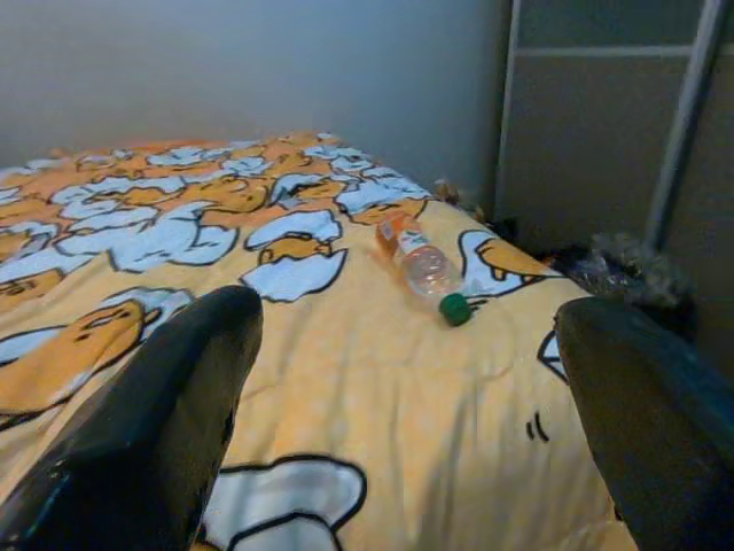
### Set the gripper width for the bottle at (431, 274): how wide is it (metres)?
Best guess: 0.050 m.

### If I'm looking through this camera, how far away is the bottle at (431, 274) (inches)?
20.0 in.

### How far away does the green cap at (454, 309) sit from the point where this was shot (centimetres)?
Roughly 45.6 cm.

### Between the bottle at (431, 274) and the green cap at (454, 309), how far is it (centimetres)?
Close to 6.3 cm.

